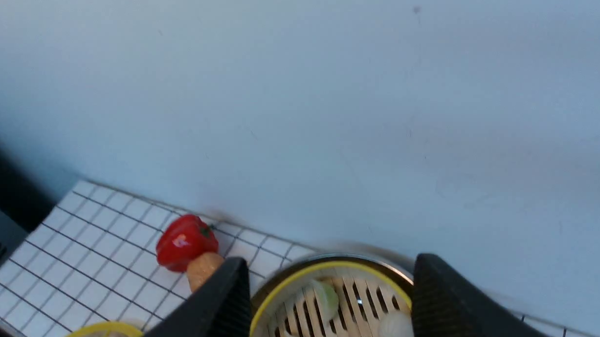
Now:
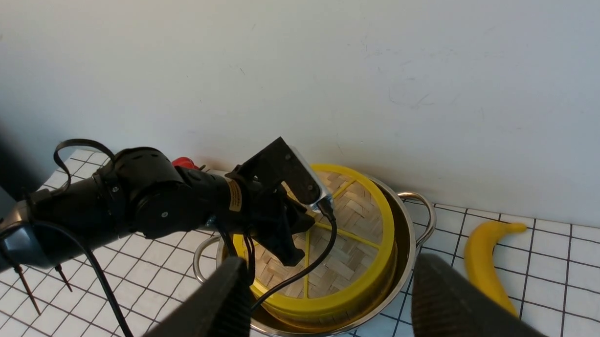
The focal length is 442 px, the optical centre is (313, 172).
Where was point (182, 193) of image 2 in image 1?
moved
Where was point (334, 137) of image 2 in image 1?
[369, 223]
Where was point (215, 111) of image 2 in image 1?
[234, 176]
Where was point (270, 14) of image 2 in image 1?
[298, 94]
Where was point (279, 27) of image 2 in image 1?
[310, 108]
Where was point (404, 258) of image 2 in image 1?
out of view
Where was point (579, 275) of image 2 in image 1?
out of view
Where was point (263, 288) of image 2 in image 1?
out of view
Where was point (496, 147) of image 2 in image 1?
[576, 271]
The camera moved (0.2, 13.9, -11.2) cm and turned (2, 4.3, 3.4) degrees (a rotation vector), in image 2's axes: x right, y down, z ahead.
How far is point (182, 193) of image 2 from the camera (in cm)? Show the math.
Match in image 1: it moved, so can't triangulate
Depth ≈ 37.3 cm
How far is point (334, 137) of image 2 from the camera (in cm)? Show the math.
Match in image 1: (369, 223)
Lens distortion: small
Without the rotation = (369, 223) rotated by (-2, -4.3, -3.4) degrees = (339, 236)
Shift in y = 236 − 137 = 99 px
Pixels from centre = 236 − 172 = 64 px
Depth = (focal length × move down − pixels from centre × move ahead) ÷ shift = (442 × 13.9 − 64 × (-11.2)) ÷ 99 = (6143.8 − (-716.8)) ÷ 99 = 6860.6 ÷ 99 = 69.3 cm
